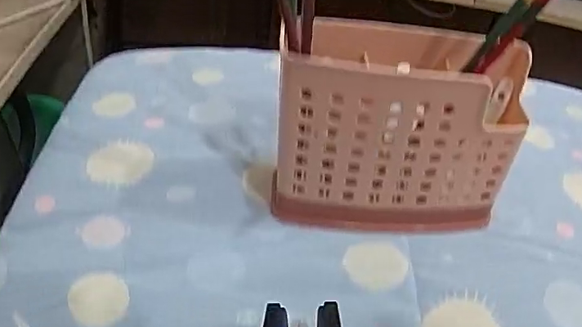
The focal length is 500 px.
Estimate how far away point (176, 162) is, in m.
0.436
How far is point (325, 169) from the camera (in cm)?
36.2
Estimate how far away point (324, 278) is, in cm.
36.0
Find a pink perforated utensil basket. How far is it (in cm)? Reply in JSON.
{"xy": [388, 141], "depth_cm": 34.1}
